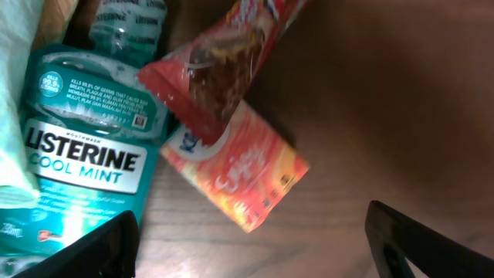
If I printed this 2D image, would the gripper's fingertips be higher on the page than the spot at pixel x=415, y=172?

No

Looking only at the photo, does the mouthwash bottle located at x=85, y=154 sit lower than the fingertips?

No

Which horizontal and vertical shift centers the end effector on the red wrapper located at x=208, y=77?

Left 0.018 m / up 0.046 m

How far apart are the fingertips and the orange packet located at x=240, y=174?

About 0.050 m

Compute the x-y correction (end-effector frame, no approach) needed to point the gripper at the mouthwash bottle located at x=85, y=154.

Left 0.077 m / up 0.014 m

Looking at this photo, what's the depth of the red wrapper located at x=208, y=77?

About 0.127 m

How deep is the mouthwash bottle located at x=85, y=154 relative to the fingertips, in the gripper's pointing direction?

About 0.033 m

